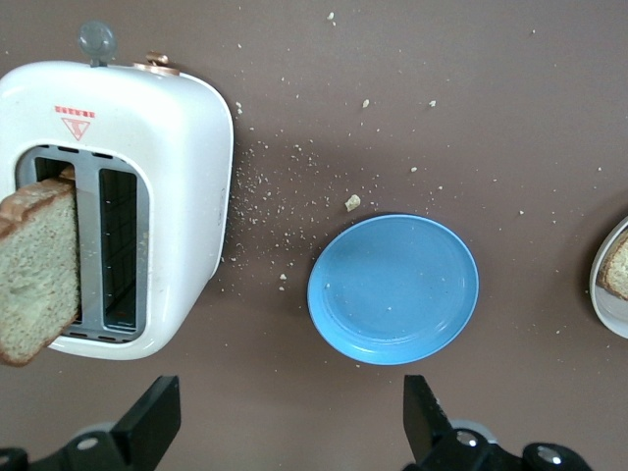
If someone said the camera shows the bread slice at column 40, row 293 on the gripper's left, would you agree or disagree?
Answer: agree
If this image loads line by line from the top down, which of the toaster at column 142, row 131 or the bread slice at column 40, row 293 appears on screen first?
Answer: the toaster
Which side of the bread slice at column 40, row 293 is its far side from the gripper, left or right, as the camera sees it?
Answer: left
